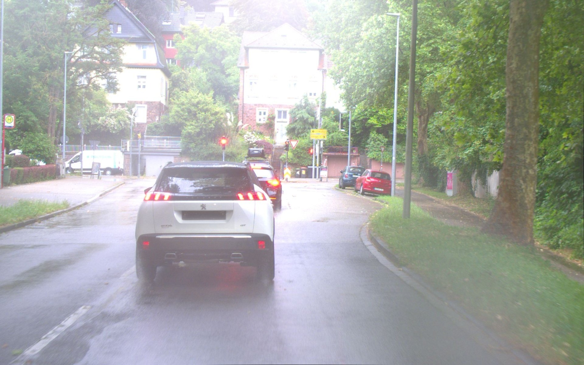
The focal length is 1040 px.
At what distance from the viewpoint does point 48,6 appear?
76.7 metres

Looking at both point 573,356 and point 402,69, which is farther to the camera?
point 402,69

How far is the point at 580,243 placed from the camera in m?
33.4

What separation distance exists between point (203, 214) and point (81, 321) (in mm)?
2821

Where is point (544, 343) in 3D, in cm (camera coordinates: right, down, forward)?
(203, 130, 830)

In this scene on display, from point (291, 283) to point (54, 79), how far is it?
63.7 meters

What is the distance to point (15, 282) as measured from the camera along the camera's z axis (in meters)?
13.2

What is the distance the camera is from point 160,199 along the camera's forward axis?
12429 millimetres

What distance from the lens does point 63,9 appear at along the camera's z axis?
242 ft

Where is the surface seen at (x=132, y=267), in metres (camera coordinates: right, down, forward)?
(-1.86, 1.05, 12.32)

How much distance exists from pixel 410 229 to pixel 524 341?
38.3 feet

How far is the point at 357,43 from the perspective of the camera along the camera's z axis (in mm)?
59641

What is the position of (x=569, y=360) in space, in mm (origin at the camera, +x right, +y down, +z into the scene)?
(2064, 1335, 7693)

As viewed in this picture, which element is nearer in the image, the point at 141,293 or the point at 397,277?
the point at 141,293

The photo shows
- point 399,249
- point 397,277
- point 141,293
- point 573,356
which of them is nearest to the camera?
point 573,356

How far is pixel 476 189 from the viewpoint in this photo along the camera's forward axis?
5648cm

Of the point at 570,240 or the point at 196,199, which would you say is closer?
the point at 196,199

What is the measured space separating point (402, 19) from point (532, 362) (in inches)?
1685

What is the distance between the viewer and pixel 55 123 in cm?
7840

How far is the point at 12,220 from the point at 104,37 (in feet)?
177

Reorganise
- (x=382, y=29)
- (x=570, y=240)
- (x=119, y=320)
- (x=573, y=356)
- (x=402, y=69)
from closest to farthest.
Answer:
1. (x=573, y=356)
2. (x=119, y=320)
3. (x=570, y=240)
4. (x=382, y=29)
5. (x=402, y=69)

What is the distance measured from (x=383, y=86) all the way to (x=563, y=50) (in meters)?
27.4

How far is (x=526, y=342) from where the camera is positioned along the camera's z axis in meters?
8.63
